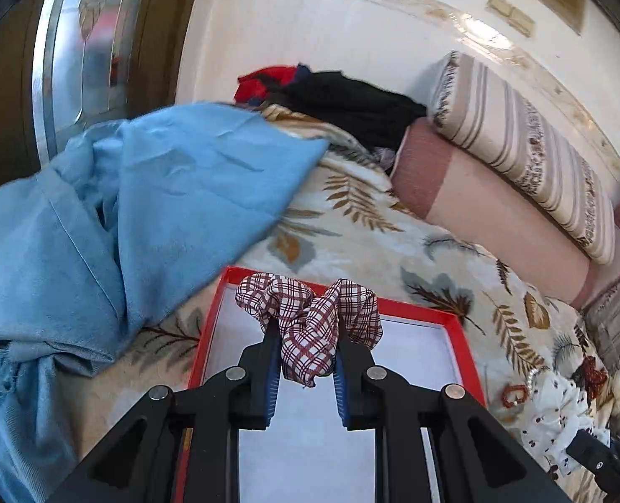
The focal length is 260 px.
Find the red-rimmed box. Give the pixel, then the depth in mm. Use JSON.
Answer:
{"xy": [422, 354], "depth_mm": 237}

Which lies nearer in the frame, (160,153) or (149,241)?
(149,241)

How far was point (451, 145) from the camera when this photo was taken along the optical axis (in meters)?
0.484

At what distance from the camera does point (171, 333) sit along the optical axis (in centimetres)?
18.1

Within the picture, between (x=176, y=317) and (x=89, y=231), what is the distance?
0.112 meters

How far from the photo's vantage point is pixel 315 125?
518mm

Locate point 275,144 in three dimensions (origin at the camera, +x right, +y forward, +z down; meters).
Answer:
(-0.064, 0.444, -0.198)

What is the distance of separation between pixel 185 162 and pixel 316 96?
0.405 metres

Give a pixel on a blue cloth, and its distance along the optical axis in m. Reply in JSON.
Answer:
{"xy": [122, 211], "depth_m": 0.197}

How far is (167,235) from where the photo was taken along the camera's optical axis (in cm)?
22.4

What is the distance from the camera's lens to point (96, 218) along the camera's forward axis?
0.182m

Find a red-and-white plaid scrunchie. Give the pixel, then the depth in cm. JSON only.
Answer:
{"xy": [310, 312], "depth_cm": 10.3}

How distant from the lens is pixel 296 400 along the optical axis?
0.551 feet

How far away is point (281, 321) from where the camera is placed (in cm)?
10.0

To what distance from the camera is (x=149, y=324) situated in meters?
0.172

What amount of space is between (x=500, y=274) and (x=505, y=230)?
0.121 m

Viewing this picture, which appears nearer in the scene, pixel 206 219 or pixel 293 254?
pixel 206 219

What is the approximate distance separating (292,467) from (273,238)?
0.240 m

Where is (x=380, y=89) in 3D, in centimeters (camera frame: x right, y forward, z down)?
(20.2, 61.1, -46.5)

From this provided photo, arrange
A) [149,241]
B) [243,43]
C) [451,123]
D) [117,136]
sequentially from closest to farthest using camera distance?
[149,241], [117,136], [451,123], [243,43]
